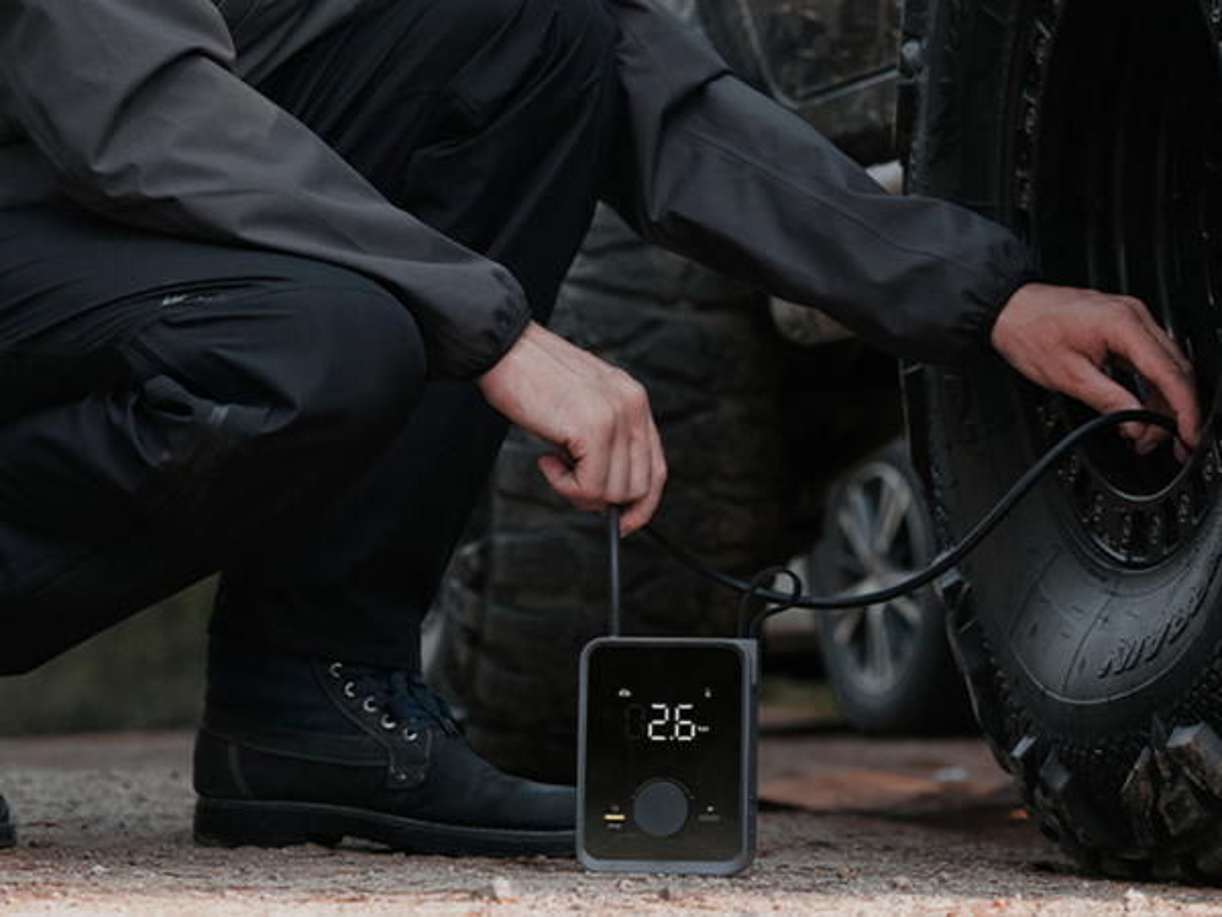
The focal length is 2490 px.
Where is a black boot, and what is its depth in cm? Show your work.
Position in the image: (355, 767)
Endpoints: (200, 726), (575, 820)
Size in pixels = sqrt((575 - 200)**2 + (820 - 726)**2) = 387 px
True size ~ 28.6 cm
Depth = focal length * true size / size in pixels = 2490 * 28.6 / 387 = 184.0 cm
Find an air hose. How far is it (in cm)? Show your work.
Position in the image: (880, 594)
Endpoints: (616, 618), (1174, 430)
Size in pixels = sqrt((1174 - 616)**2 + (618 - 430)**2) = 589 px
True size ~ 41.8 cm
Depth = focal length * true size / size in pixels = 2490 * 41.8 / 589 = 176.7 cm
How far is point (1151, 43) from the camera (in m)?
1.801
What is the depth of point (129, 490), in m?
1.634
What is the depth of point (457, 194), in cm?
190.9
